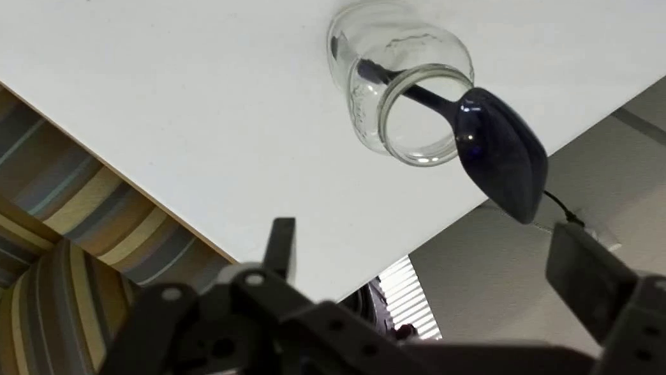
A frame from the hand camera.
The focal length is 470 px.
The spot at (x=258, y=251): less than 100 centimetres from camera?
Yes.
